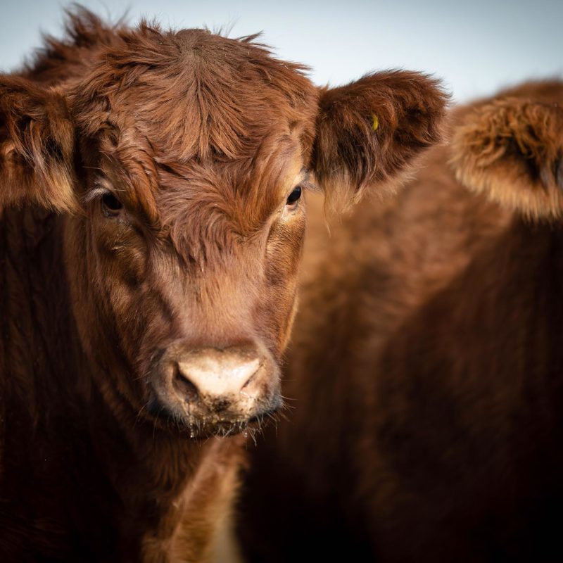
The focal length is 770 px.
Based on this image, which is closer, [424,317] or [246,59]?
[246,59]

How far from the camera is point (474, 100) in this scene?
22.1ft

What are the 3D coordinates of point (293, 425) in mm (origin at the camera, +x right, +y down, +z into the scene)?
(101, 1250, 6668)

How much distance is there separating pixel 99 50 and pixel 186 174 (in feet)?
5.58

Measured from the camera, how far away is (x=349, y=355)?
6410 millimetres

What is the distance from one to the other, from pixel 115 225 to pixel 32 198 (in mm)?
450

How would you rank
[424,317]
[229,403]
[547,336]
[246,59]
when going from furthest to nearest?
[424,317] → [547,336] → [246,59] → [229,403]

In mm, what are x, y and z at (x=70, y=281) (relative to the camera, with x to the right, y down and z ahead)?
(-1070, 2, 3887)

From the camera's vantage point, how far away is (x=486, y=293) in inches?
206

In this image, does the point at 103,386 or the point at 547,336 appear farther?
the point at 547,336

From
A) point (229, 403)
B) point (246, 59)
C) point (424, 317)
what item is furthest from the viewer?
point (424, 317)

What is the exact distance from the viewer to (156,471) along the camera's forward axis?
3.81 m

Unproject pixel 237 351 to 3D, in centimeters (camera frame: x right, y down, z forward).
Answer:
(-17, 26, 290)

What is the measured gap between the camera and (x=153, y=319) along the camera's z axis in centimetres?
319

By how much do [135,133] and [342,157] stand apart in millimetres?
1130

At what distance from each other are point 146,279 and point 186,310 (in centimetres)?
29

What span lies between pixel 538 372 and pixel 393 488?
4.86ft

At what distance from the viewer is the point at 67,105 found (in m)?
3.52

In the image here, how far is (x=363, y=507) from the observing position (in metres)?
5.90

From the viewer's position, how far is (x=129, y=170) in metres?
3.22

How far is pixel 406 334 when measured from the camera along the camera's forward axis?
5828mm

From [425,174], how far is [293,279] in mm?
3089

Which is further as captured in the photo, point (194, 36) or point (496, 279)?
point (496, 279)
